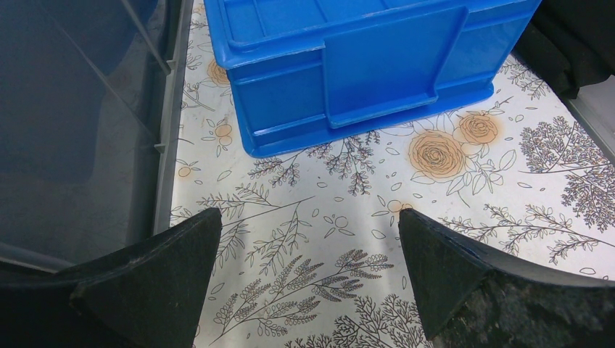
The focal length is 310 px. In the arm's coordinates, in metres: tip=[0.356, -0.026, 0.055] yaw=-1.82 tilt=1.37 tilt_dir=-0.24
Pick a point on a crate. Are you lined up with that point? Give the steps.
Crate: at (344, 68)
Going straight down, the gripper lands at: (313, 246)
Gap right in the picture ≈ 0.021 m
Gap up in the picture ≈ 0.087 m
Picture right, in the arm's axes = (cos(yaw), sin(yaw)) = (cos(-1.82), sin(-1.82)) = (-0.247, -0.969)
Picture up, in the arm's axes = (-sin(yaw), cos(yaw)) = (0.969, -0.247)
Move = gap right × picture right + gap up × picture up = 0.021 × (-0.247, -0.969) + 0.087 × (0.969, -0.247) = (0.079, -0.042) m
Target = tip + move = (0.356, -0.026) + (0.079, -0.042) = (0.435, -0.068) m
Length of the move = √(0.079² + (-0.042)²) = 0.089 m
Lined up (within 0.02 m)? 0.089 ≥ 0.02, so no
